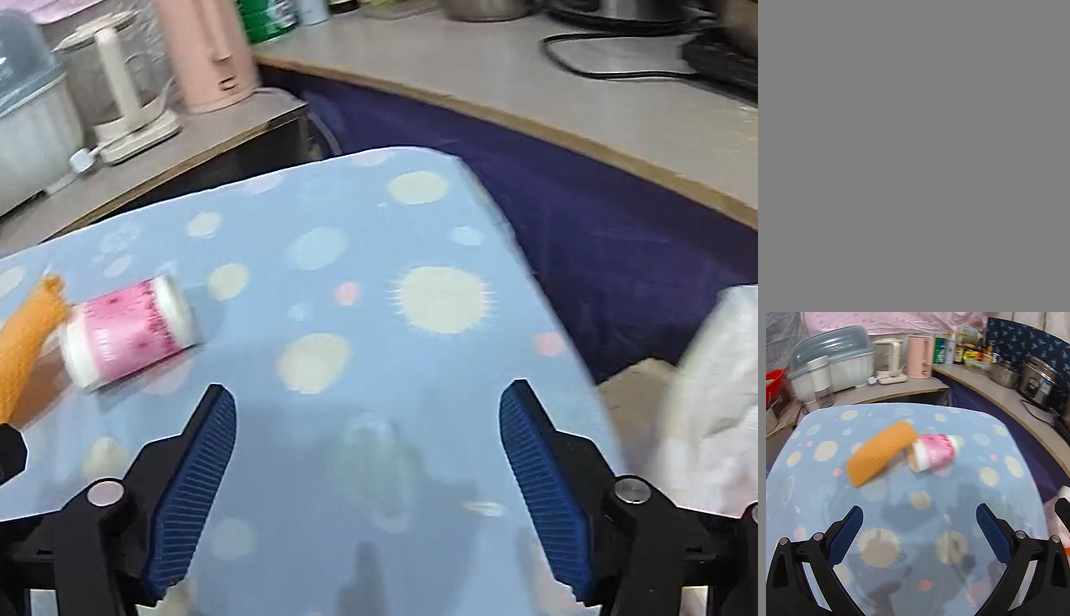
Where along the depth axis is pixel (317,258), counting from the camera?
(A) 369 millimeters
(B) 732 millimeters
(A) 369 millimeters
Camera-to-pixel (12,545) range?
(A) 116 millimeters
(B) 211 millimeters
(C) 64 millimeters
(C) 64 millimeters
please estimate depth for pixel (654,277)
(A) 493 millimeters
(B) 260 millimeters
(A) 493 millimeters
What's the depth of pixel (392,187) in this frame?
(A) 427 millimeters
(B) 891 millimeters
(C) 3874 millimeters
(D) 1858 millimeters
(A) 427 millimeters
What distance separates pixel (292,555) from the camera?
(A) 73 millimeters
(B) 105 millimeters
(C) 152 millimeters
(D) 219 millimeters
(D) 219 millimeters
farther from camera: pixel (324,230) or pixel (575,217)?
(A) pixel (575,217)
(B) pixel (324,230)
(A) pixel (575,217)
